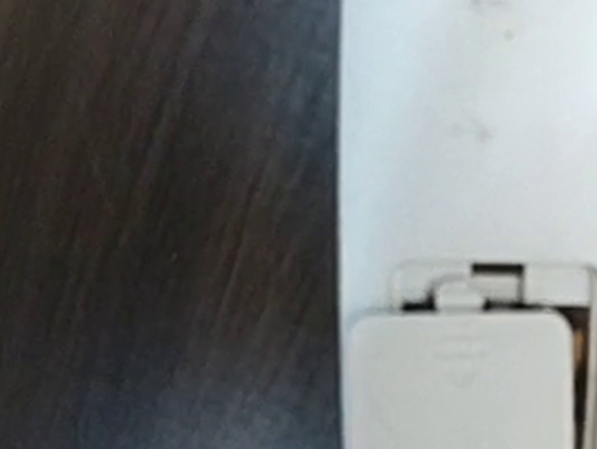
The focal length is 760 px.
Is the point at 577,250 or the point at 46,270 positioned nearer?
the point at 577,250

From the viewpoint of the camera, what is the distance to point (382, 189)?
0.268 ft

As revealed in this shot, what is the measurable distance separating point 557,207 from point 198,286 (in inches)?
2.17

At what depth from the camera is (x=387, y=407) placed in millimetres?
77

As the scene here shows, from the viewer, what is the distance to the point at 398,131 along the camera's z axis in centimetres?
8.1

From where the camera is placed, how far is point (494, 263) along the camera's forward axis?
7.9cm

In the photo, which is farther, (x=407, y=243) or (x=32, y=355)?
(x=32, y=355)

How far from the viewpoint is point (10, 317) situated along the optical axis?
0.120 m

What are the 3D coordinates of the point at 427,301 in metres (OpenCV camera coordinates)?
(0.014, 0.008, 0.081)

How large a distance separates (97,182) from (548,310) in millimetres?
70

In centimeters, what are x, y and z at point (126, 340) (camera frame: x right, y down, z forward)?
(-2.7, 1.7, 11.5)

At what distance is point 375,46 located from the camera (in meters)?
0.081

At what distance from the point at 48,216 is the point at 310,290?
44 mm

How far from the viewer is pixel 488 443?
0.075 meters

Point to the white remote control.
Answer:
(497, 39)

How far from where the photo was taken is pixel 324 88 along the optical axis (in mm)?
104

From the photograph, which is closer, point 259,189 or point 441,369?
point 441,369

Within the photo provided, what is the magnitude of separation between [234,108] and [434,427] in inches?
2.15
